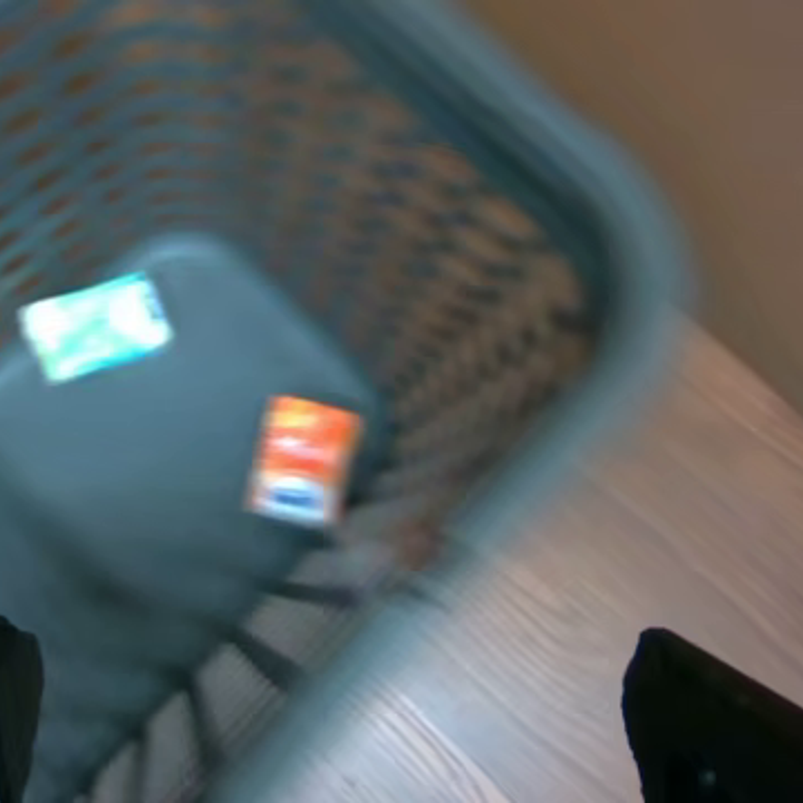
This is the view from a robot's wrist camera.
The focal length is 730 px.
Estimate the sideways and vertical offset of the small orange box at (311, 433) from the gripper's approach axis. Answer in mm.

left: 10mm and down: 146mm

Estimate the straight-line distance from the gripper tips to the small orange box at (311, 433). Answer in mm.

363mm

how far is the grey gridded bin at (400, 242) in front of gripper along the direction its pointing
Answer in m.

0.299m

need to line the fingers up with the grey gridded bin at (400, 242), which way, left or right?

right

